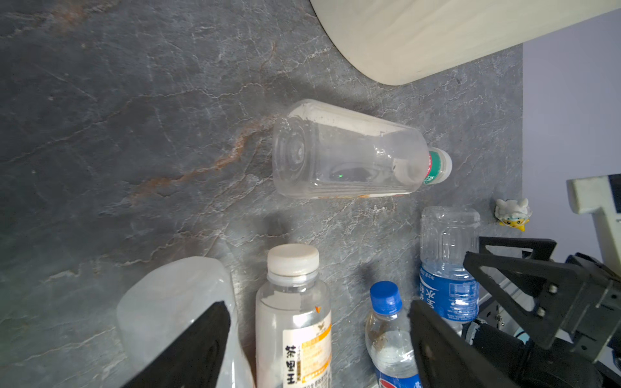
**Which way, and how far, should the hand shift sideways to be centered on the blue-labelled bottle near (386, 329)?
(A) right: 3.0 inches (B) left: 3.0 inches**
(A)

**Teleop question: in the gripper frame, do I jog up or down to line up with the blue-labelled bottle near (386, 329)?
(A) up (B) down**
(B)

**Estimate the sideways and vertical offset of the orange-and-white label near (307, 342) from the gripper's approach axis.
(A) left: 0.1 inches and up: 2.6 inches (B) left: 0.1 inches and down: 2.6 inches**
(B)

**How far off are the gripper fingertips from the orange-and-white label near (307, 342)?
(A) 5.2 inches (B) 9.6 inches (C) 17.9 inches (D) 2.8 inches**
(D)

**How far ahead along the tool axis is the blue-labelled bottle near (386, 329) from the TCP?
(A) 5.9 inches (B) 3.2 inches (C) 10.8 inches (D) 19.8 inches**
(B)

